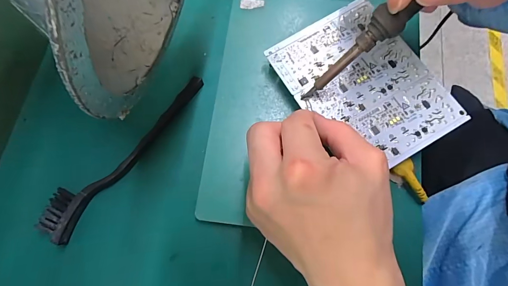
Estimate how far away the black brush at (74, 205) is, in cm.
23.1
